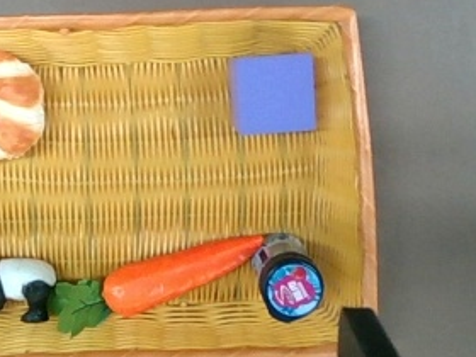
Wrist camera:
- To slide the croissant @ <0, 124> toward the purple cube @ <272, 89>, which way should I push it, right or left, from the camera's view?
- Right
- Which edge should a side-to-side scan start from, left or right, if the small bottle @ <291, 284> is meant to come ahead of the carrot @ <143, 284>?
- Right
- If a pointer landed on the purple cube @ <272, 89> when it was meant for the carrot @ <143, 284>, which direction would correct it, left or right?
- Left
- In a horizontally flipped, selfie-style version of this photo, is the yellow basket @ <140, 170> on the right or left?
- Right
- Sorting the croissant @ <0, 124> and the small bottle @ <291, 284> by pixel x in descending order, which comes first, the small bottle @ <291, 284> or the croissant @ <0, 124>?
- The small bottle
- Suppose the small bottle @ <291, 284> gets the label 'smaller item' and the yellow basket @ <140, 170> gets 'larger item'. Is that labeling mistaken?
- No
